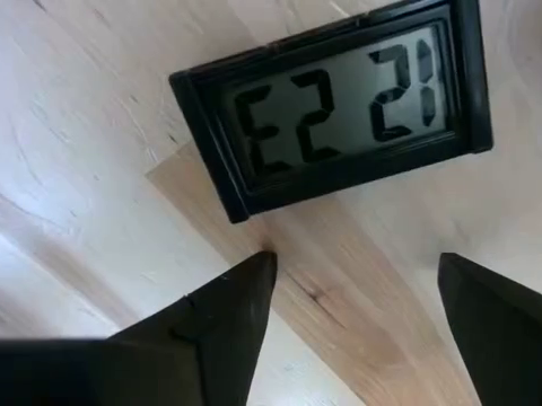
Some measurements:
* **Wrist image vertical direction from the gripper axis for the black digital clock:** Up
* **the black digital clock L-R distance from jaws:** Left by 6 millimeters
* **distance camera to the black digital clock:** 76 millimeters
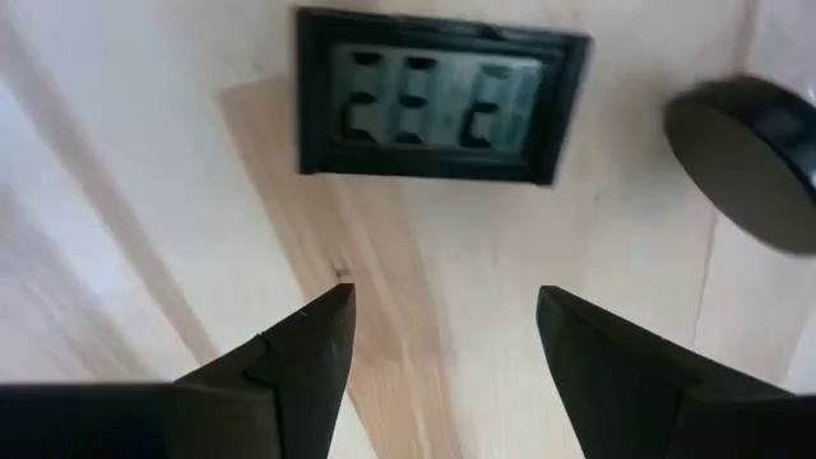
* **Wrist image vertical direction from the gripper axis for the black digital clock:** Up
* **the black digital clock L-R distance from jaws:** Left by 4 millimeters
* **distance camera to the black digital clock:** 93 millimeters
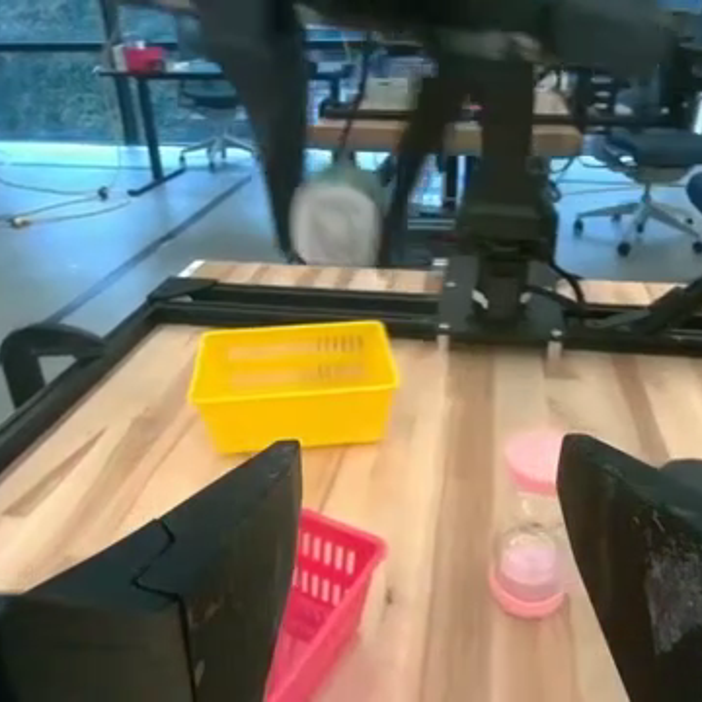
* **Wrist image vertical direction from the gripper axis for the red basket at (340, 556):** Down
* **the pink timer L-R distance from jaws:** Right by 70 millimeters
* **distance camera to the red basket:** 337 millimeters
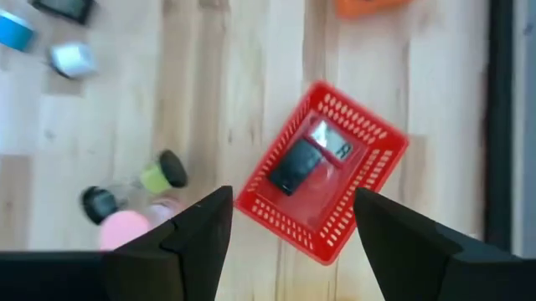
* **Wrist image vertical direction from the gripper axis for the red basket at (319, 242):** Down
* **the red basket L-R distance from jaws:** Right by 44 millimeters
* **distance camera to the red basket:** 296 millimeters
